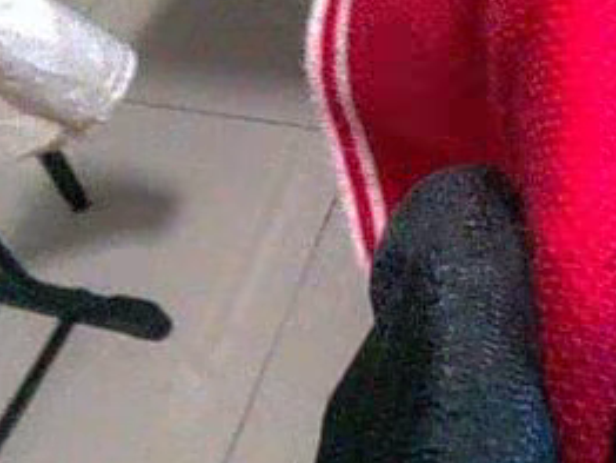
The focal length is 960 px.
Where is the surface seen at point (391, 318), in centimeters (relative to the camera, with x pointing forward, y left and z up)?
(7.0, -0.6, -0.6)

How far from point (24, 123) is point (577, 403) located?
33.33 inches

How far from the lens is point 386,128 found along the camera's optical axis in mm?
122

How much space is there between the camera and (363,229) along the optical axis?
0.138 m

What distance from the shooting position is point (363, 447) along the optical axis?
6.3cm

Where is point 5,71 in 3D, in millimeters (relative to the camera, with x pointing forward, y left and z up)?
(794, 236, 128)

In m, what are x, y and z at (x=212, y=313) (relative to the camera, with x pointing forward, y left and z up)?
(1.204, 0.110, -0.098)

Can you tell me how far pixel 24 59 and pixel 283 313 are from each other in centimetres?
49.7

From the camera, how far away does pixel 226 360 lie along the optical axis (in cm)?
116.3

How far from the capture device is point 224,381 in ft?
3.765

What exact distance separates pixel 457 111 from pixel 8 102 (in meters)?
0.776

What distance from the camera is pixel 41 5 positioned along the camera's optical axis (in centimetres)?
79.4

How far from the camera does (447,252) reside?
0.232ft

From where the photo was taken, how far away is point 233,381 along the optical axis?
45.07 inches

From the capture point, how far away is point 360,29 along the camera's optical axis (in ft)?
0.377

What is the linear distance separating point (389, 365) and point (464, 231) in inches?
0.51
